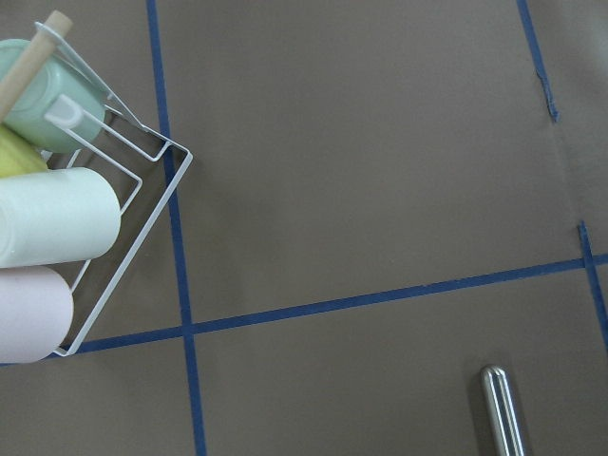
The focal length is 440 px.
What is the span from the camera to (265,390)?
0.419m

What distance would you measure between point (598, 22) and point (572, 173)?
0.579ft

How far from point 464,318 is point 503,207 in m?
0.119

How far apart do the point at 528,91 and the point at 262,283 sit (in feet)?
1.126

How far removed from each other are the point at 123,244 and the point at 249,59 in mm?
233

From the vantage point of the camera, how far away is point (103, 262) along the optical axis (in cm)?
43.6

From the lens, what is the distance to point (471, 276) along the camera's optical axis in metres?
0.436

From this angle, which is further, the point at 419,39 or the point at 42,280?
the point at 419,39

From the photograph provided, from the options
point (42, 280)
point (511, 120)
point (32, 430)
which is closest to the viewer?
point (42, 280)

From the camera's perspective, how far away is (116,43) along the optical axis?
18.63 inches

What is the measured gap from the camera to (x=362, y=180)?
0.451 meters

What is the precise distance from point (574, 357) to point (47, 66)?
51.4 centimetres

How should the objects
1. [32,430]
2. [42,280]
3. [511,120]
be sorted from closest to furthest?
[42,280]
[32,430]
[511,120]

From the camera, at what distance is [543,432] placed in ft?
1.352

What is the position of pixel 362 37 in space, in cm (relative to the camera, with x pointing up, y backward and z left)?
(20.8, -47.5, -6.2)

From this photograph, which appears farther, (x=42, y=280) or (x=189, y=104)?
(x=189, y=104)

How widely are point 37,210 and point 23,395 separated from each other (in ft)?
0.756

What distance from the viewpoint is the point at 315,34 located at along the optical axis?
0.476 meters

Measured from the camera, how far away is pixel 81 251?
0.335 metres

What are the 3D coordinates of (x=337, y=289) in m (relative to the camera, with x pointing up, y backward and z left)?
(-0.058, -0.434, -0.033)

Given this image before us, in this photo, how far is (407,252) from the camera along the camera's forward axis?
0.440 metres

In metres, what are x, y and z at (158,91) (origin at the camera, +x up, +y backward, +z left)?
(0.146, -0.464, 0.154)

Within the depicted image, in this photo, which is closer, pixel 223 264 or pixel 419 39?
pixel 223 264
